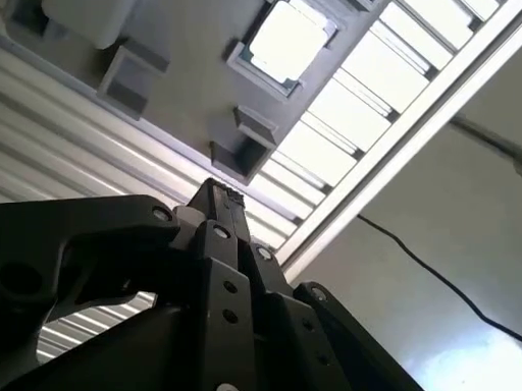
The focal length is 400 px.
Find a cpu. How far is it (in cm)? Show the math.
Pixel: (288, 40)
Edges: (263, 22), (313, 59)
Size in the image = √((313 − 263)² + (59 − 22)²) = 62 px
Real size ≈ 4.3 cm
Depth = focal length × real size ÷ size in the image = 400 × 4.3 ÷ 62 = 27.7 cm
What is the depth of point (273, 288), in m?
0.11
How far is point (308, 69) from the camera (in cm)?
29.7
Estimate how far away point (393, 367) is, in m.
0.10
